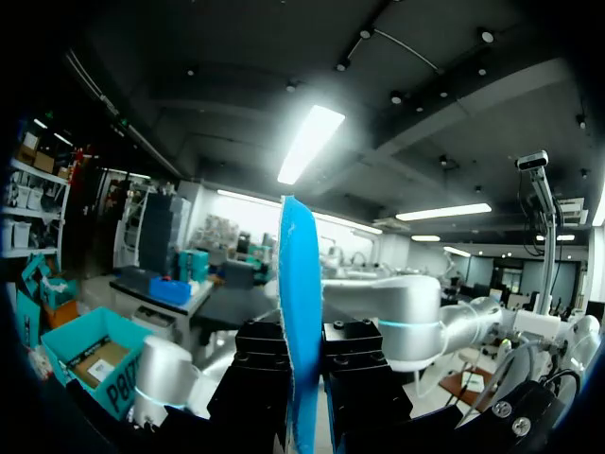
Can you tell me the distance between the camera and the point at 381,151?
2.401 meters

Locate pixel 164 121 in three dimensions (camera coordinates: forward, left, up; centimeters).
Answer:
(274.0, 286.8, 220.5)

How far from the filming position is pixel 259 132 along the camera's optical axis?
3050 mm

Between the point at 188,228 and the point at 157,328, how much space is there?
3892 millimetres

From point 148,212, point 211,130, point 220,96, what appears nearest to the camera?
point 148,212

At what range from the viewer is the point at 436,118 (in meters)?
1.395

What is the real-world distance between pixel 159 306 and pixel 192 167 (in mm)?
4484

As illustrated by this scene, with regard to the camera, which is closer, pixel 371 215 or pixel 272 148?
pixel 272 148

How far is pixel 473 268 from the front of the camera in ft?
15.001

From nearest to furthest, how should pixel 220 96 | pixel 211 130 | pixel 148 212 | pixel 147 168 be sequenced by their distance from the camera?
1. pixel 148 212
2. pixel 220 96
3. pixel 211 130
4. pixel 147 168

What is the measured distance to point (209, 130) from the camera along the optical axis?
314.8cm

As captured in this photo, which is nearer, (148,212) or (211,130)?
(148,212)

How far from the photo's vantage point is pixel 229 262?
7.108 ft

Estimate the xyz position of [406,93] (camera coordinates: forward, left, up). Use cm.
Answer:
(158.5, -107.4, 151.3)

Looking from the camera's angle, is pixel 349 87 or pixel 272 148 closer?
pixel 349 87

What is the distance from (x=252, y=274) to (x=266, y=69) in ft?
8.047

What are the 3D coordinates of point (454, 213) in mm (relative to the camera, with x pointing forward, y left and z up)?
(3143, -2857, 373)

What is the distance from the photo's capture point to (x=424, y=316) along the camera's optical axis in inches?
11.67

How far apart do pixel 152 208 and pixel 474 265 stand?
7.458m

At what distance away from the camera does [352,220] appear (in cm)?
524.0

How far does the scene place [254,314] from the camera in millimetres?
1439

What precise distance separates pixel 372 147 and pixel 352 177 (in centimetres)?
146.9

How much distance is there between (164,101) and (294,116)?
2.084m
